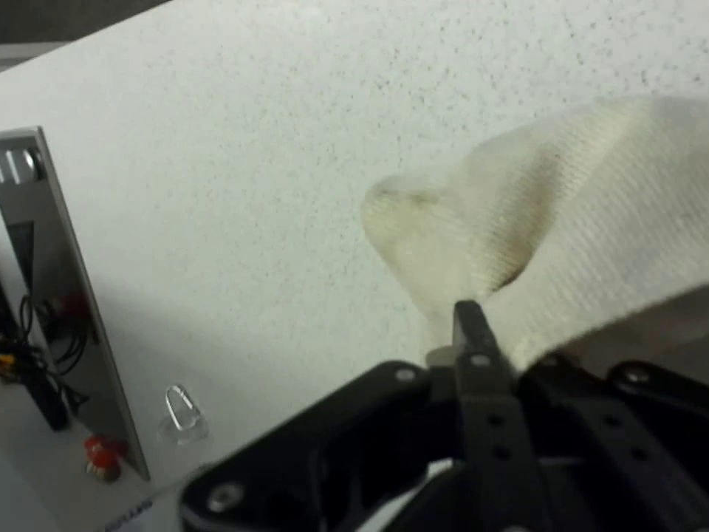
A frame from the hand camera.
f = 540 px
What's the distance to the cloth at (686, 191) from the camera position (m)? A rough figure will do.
It's roughly 0.14 meters from the lens.

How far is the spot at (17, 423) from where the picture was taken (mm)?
1011 millimeters.

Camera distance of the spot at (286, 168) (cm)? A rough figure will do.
The depth is 34 centimeters.

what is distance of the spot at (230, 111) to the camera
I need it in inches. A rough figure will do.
It's 14 inches away.

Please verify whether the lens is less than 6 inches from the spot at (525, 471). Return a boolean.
true

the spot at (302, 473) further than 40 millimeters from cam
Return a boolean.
true

